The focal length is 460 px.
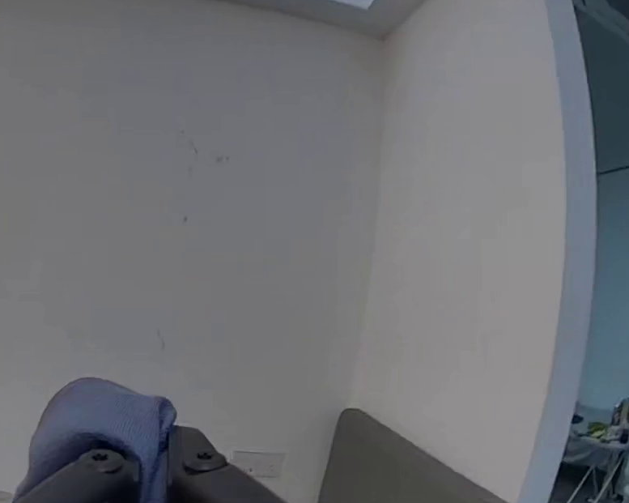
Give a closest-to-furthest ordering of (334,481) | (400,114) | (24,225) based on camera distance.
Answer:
1. (24,225)
2. (334,481)
3. (400,114)

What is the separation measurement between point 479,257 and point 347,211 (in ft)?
1.949

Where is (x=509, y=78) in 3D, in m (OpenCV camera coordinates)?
(0.510, -0.407, 1.063)

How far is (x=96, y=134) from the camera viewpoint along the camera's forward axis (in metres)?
1.318

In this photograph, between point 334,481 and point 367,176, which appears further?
point 367,176

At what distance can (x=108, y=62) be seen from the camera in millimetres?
1340

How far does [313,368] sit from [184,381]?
43.8cm

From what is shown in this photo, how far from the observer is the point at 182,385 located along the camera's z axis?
138.8 centimetres

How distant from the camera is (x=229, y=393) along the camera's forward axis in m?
1.442

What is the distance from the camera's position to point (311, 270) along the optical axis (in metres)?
1.557

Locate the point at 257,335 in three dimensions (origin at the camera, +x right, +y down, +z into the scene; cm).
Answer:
(-18.0, 27.4, 148.2)

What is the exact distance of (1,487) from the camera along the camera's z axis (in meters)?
1.149

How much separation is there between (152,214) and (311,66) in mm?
788

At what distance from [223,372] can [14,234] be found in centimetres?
81.3

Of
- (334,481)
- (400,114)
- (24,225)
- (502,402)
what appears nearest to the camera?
(502,402)

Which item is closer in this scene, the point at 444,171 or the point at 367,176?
the point at 444,171

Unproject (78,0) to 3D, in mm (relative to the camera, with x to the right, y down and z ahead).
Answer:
(-771, -906, 1309)

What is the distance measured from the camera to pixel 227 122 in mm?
1479

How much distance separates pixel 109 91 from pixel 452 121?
1.074m

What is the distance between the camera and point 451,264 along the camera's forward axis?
122.4 centimetres

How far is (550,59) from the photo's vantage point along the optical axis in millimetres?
926

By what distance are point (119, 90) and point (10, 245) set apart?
2.057ft

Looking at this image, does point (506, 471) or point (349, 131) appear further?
point (349, 131)
